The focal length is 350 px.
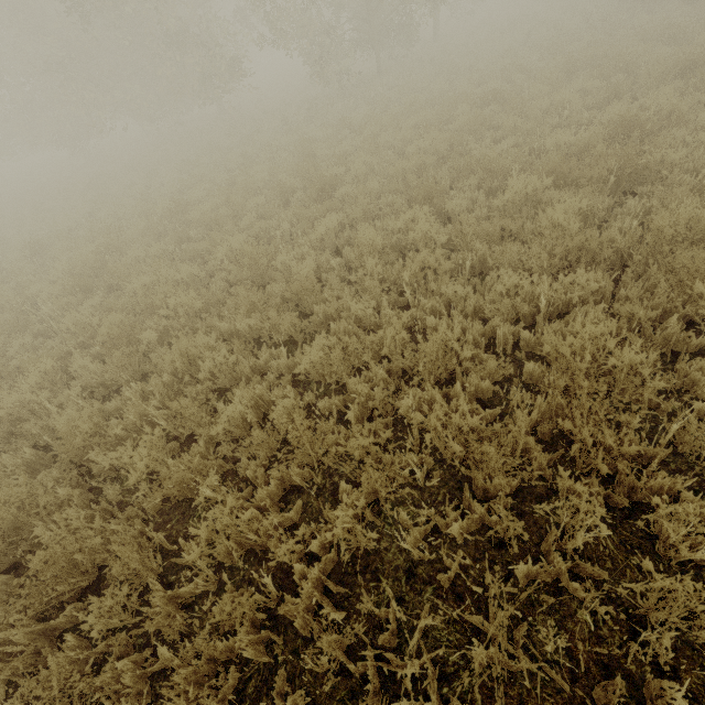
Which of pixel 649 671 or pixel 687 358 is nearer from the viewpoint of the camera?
pixel 649 671

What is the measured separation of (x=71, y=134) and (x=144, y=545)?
1109 inches

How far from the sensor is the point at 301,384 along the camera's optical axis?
452 centimetres

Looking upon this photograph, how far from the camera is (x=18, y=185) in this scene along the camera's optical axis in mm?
23578

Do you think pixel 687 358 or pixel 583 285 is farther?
pixel 583 285

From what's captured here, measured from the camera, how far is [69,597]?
3.22m

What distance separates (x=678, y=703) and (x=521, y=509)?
1.23 m

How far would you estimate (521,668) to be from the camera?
2.12 meters

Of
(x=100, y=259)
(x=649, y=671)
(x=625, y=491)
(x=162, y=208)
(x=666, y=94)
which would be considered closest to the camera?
(x=649, y=671)

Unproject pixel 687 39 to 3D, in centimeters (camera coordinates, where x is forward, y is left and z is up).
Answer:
(1007, -958, 895)

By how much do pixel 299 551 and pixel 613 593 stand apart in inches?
89.0

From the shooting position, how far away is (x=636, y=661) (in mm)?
2143

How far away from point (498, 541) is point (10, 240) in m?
17.3

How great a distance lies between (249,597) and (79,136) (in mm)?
27904

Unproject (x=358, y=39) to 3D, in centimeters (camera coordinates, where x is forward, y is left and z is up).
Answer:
(1680, -29, 1493)

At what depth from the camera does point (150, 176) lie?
1411 cm

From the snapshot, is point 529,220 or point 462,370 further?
point 529,220

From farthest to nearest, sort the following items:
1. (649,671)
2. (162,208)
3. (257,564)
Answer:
(162,208) > (257,564) > (649,671)

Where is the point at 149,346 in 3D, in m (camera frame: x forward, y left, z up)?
(5.65, 3.26, 0.10)

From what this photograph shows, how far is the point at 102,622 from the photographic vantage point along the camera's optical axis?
9.23 feet

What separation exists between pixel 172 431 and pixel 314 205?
5.47 meters

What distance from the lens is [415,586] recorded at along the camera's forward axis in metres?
2.69

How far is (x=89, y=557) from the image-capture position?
3205mm
